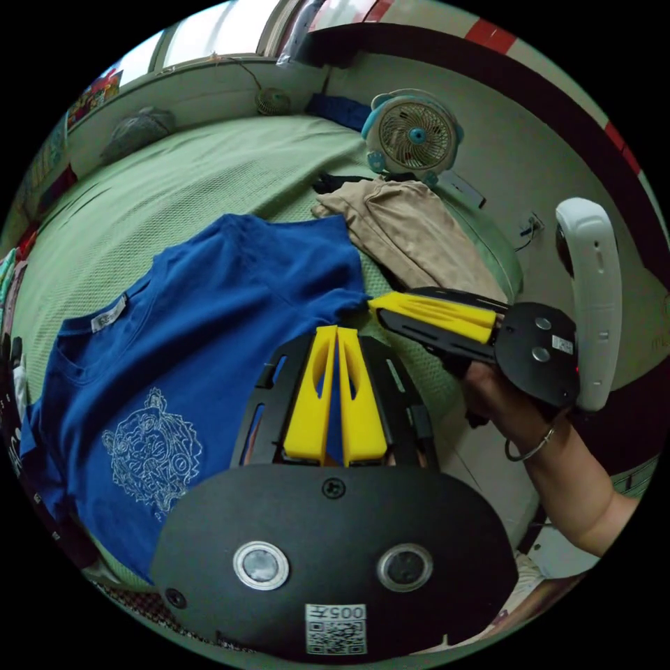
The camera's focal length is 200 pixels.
Input: Let me know the depth of the shirt at (x=209, y=314). [meters]
Output: About 0.182 m from the camera.
Input: Compute the norm of the vector from the shirt at (x=209, y=314) to the folded beige garment at (x=412, y=237). [meters]
Output: Around 0.298 m, point to point.
Input: Which one is closer to the lens, the point at (x=197, y=384) or the point at (x=327, y=275), in this image?
Output: Should be the point at (x=197, y=384).
